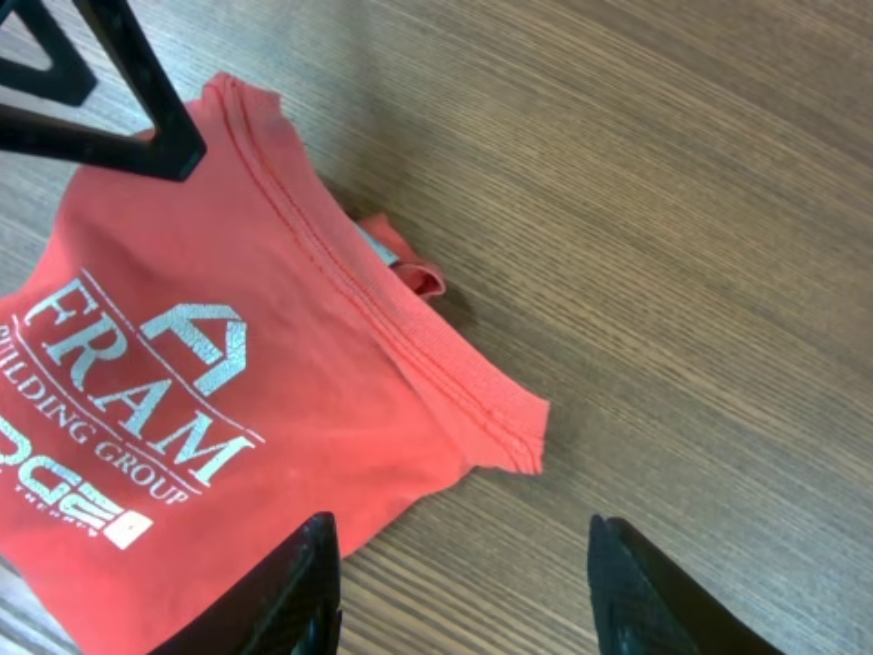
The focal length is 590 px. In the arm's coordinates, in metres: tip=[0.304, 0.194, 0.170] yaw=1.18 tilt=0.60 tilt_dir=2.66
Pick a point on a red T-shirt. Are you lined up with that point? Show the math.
Red T-shirt: pixel (215, 384)
Where the gripper would land if lowered vertically: (457, 468)
Gap right in the image ≈ -0.103 m
Gap up in the image ≈ 0.035 m
Image right, in the arm's axes = (cos(yaw), sin(yaw)) = (cos(1.18), sin(1.18)) = (0.381, 0.925)
Image up, in the arm's axes = (-sin(yaw), cos(yaw)) = (-0.925, 0.381)
Move = gap right · image right + gap up · image up = -0.103 · (0.381, 0.925) + 0.035 · (-0.925, 0.381) = (-0.072, -0.082) m
New position = tip + move = (0.304, 0.194) + (-0.072, -0.082) = (0.232, 0.112) m
Distance to move = √((-0.072)² + (-0.082)²) = 0.109 m
Lined up (within 0.02 m)? 0.109 ≥ 0.02, so no
